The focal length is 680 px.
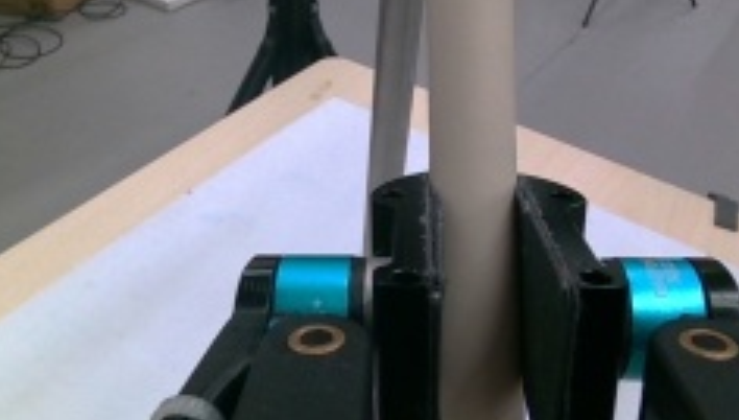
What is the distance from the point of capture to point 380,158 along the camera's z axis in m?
0.322

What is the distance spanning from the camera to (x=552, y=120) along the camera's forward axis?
188.9cm

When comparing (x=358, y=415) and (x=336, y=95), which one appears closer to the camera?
(x=358, y=415)

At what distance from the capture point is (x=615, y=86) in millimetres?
2067

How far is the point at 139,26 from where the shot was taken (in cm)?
214.0

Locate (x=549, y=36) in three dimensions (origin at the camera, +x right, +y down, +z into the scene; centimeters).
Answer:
(62.3, -60.1, 231.0)

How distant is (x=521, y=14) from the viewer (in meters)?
2.433

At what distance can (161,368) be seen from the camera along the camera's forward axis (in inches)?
17.20

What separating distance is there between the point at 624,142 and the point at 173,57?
4.272 feet

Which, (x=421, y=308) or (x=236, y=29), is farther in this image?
(x=236, y=29)

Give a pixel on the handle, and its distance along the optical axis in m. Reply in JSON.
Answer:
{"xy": [471, 108], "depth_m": 0.099}

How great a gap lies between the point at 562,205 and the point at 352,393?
48 mm

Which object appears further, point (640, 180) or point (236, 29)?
point (236, 29)

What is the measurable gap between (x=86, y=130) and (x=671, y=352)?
180.4 cm

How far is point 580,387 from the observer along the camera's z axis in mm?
77

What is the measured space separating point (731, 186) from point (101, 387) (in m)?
1.685

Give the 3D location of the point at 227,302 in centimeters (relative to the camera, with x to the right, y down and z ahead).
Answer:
(-9.9, 6.4, 48.1)

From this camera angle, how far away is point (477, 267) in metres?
0.099
